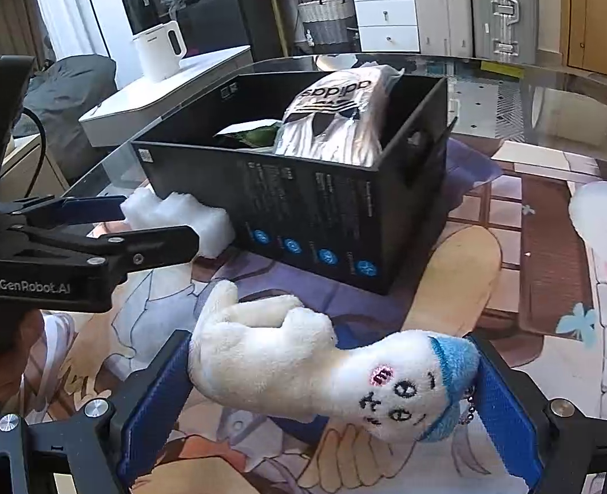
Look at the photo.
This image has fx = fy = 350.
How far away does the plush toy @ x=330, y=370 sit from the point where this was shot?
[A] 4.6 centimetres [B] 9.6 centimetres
B
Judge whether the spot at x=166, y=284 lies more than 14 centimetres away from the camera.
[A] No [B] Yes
B
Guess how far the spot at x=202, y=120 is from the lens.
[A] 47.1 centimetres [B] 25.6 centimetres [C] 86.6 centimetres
B
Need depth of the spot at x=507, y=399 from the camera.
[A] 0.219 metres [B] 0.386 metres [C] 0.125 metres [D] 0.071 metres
D
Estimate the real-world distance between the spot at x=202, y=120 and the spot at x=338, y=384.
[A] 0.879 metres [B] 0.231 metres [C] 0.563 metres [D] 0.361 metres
B
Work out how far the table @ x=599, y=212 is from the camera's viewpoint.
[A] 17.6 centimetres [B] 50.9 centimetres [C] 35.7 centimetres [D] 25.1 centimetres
A
